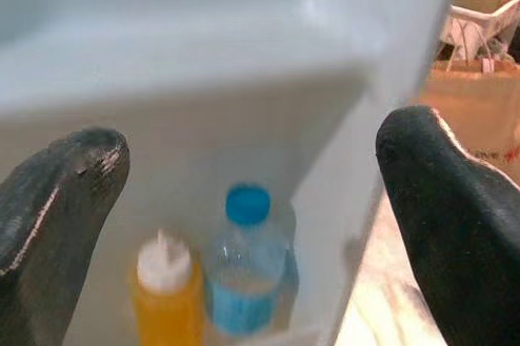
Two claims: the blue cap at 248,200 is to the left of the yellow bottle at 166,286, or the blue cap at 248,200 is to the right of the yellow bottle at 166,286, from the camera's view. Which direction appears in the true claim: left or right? Right.
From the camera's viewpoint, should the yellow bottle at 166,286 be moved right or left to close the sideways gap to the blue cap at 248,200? Right.
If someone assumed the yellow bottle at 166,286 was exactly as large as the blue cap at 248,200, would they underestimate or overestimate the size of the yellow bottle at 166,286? Underestimate.
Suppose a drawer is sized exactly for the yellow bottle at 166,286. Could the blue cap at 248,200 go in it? Yes.
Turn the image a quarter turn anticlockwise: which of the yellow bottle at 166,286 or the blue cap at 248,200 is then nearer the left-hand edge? The blue cap.
